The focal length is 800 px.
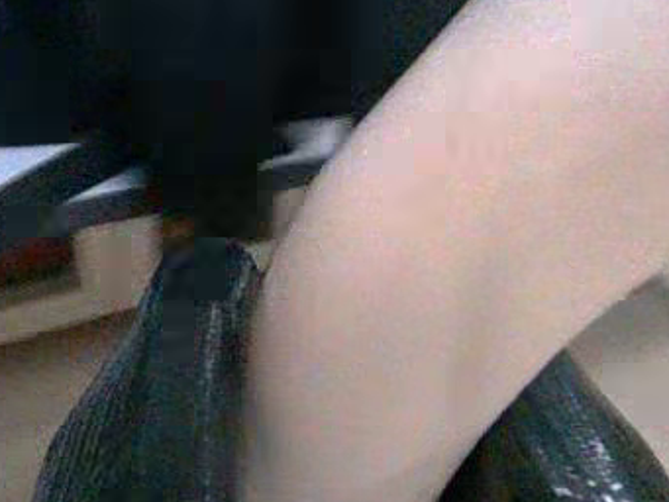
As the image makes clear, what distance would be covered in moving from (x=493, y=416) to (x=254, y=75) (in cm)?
20.3

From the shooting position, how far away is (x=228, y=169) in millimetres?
274

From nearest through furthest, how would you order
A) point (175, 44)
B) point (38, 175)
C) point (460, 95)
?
1. point (460, 95)
2. point (175, 44)
3. point (38, 175)

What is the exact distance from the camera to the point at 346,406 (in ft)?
0.207

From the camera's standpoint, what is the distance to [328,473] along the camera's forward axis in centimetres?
6.5

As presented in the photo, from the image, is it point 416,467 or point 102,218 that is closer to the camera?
point 416,467

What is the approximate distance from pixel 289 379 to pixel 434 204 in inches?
0.74

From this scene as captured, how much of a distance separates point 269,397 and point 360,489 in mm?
10

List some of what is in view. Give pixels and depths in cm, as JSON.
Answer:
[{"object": "dustpan handle", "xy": [513, 128], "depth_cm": 5.6}]

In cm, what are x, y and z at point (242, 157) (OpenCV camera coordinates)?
(-3.2, -3.2, 27.2)

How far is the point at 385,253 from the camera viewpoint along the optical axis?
0.194ft

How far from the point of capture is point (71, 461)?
5.9cm

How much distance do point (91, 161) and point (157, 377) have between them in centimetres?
31.6

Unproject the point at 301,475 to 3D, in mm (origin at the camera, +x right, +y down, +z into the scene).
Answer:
(-3, 18, 66)

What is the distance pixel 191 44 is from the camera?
9.36 inches

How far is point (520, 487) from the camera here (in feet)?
0.196

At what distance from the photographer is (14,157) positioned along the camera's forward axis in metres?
0.370

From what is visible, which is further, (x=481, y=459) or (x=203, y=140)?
(x=203, y=140)
